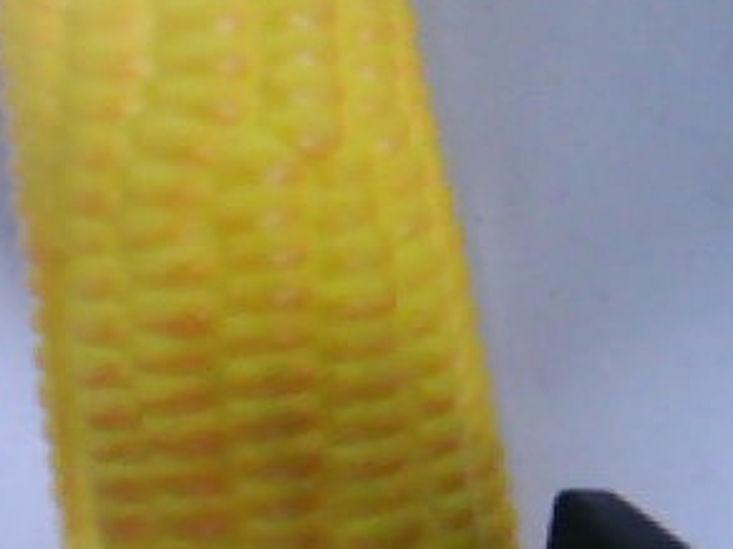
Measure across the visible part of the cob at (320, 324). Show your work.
True size ≈ 4.3 cm
Edge pixels: (40, 367), (473, 301)
Apparent size = √((473 - 40)² + (367 - 301)²) = 438 px
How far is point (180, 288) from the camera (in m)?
0.11
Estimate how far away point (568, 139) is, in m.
0.15
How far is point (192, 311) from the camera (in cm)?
11.0
